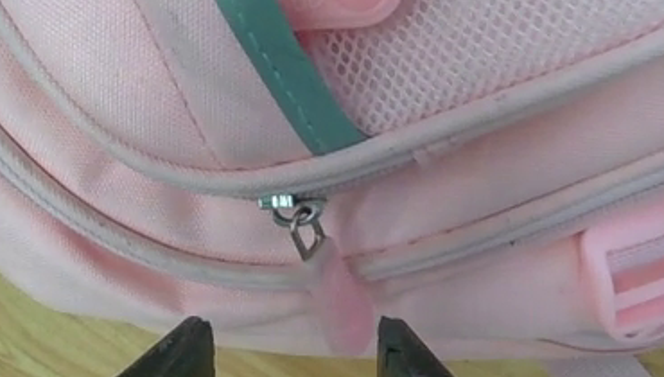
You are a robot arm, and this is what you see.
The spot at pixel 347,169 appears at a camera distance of 13.7 centimeters.
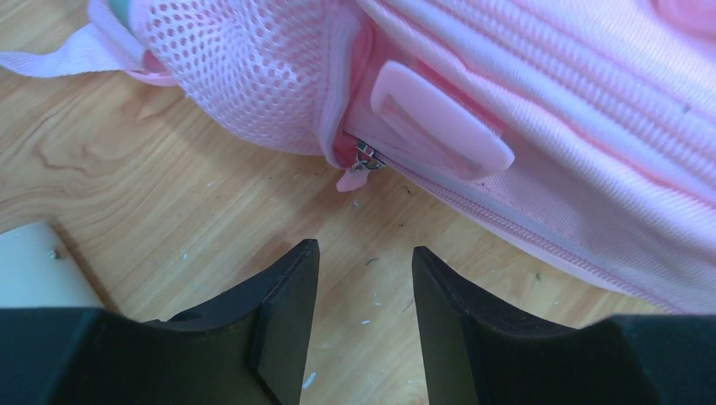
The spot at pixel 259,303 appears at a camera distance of 8.3 centimeters.
